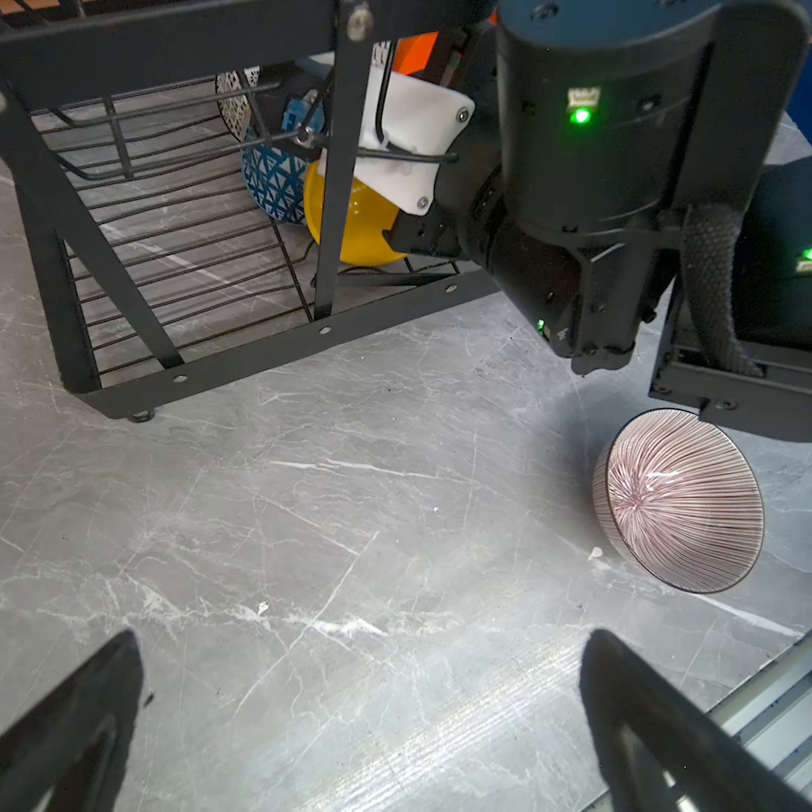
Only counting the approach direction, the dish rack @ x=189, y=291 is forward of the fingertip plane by 11.4 in.
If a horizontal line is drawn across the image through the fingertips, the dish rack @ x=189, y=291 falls above it.
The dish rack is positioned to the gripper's left.
